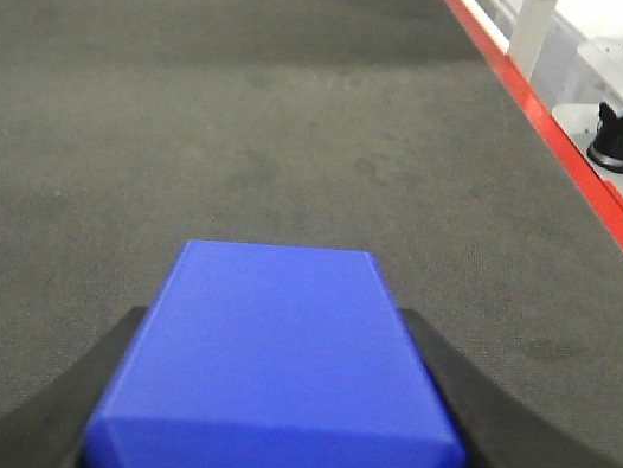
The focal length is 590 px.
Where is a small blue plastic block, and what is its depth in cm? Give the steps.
Position in the image: (271, 386)
Endpoints: (116, 374), (425, 374)
Span in the image = 425 - 116 = 309 px
True span: about 4.7 cm
Distance from the camera = focal length * true span / span in the image = 590 * 4.7 / 309 = 9.0 cm
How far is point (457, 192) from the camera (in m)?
0.534
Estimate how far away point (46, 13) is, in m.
0.795
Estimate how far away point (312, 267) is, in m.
0.123
